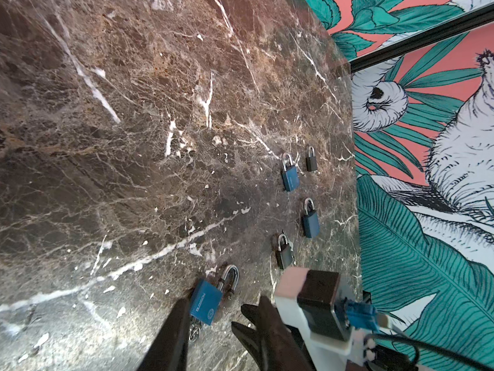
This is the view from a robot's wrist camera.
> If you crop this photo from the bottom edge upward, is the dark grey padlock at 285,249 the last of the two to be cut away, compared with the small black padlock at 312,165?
No.
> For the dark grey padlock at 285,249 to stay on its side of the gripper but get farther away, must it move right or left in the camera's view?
Right.
